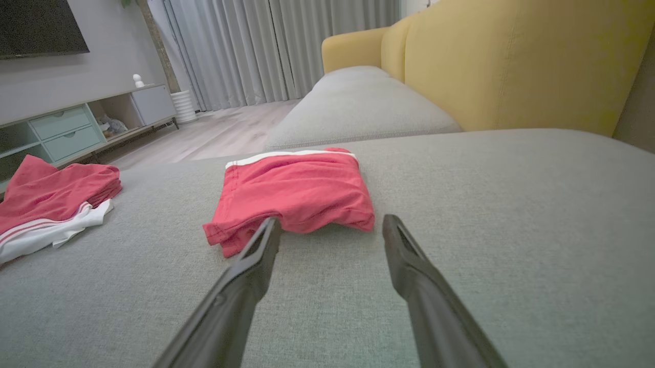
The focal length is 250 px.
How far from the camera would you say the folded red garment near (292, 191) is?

I'd say 23.9 centimetres.

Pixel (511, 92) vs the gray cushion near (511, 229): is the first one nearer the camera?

Nope.

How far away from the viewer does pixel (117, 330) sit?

I'd say 20.1 centimetres.

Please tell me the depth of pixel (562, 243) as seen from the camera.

Roughly 20.2 centimetres from the viewpoint.

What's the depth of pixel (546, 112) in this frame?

Roughly 53.4 centimetres.

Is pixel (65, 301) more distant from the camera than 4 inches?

Yep.

